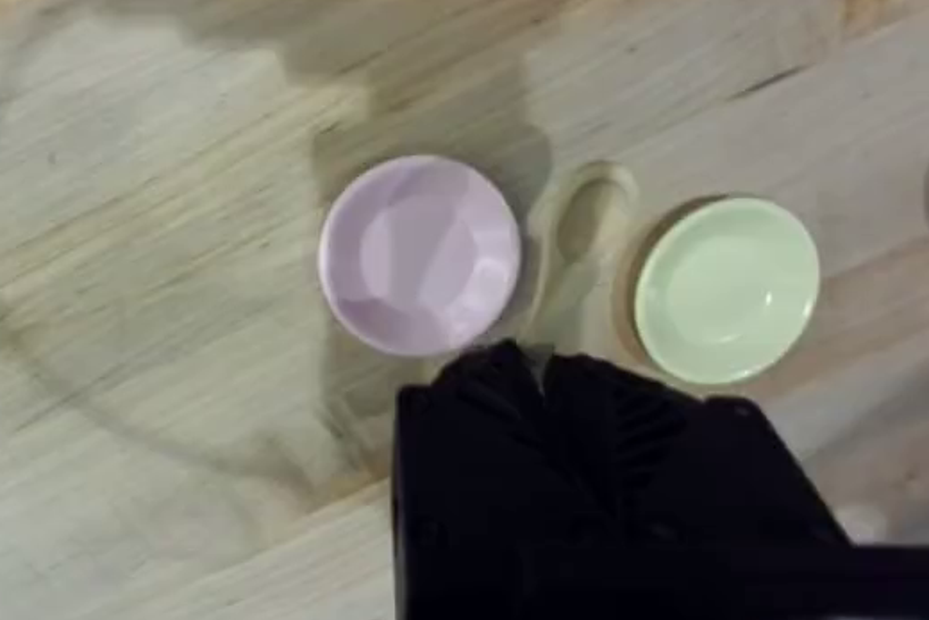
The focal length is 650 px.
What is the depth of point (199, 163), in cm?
24.5
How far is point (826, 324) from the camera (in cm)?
29.1
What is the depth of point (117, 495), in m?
0.281
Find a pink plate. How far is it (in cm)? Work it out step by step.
Location: (420, 254)
Opposite edges: (318, 256), (522, 256)
Size in pixels = 522 - 318 = 204 px
Physical size: about 8.0 cm
Depth = focal length * physical size / size in pixels = 650 * 8.0 / 204 = 25.5 cm
